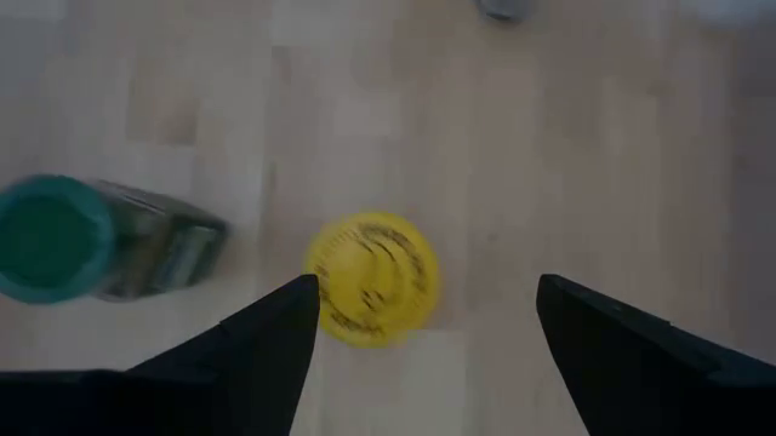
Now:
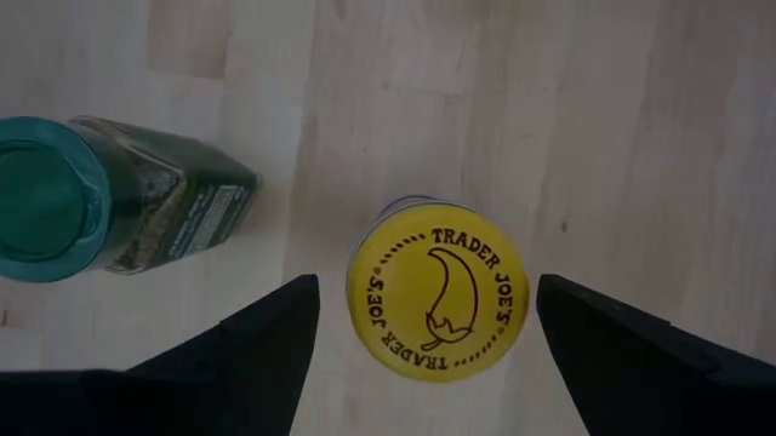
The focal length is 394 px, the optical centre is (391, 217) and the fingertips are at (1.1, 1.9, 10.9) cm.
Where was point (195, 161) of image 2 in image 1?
[174, 206]
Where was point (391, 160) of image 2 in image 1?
[338, 198]
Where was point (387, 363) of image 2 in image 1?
[342, 338]
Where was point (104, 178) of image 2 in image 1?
[106, 216]
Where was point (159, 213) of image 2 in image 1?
[146, 247]
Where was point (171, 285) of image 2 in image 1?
[155, 313]
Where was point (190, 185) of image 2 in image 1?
[172, 223]
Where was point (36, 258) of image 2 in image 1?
[45, 284]
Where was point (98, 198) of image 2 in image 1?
[101, 231]
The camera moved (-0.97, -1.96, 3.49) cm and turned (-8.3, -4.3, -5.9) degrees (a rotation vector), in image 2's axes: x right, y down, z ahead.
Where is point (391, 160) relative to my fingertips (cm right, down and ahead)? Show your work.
In image 1: (338, 198)
Lens distortion: small
Corrected for the turn = (338, 198) rotated by (8.3, 4.3, 5.9) degrees = (372, 136)
Parallax in y = 136 - 160 = -24 px
Pixels from centre = 136 - 217 = -81 px
Depth = (focal length * move down - pixels from centre * move ahead) / parallax = (394 * (-1.96) - (-81) * 3.49) / (-24) = (-772.24 - (-282.69)) / (-24) = -489.55 / (-24) = 20.4 cm
Right of the camera = (x - centre x) * depth / focal length = (391 - 391) * 20.4 / 394 = 0.0 cm
Down from the camera = (y - centre y) * depth / focal length = (160 - 217) * 20.4 / 394 = -3.0 cm
From the fingertips = (right, down, depth) - fingertips = (0.0, -3.0, 20.4) - (1.1, 1.9, 10.9) = (-1.1, -4.9, 9.5) cm
Between the fingers? no
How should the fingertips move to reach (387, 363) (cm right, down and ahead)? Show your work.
In image 1: (342, 338)
Lens distortion: small
Corrected for the turn = (342, 338) rotated by (8.3, 4.3, 5.9) degrees = (364, 273)
Parallax in y = 273 - 363 = -90 px
Pixels from centre = 273 - 217 = 56 px
Depth = (focal length * move down - pixels from centre * move ahead) / parallax = (394 * (-1.96) - 56 * 3.49) / (-90) = (-772.24 - 195.44) / (-90) = -967.68 / (-90) = 10.8 cm
Right of the camera = (x - centre x) * depth / focal length = (387 - 391) * 10.8 / 394 = -0.1 cm
Down from the camera = (y - centre y) * depth / focal length = (363 - 217) * 10.8 / 394 = 4.0 cm
From the fingertips = (right, down, depth) - fingertips = (-0.1, 4.0, 10.8) - (1.1, 1.9, 10.9) = (-1.2, 2.1, -0.1) cm
Between the fingers? no
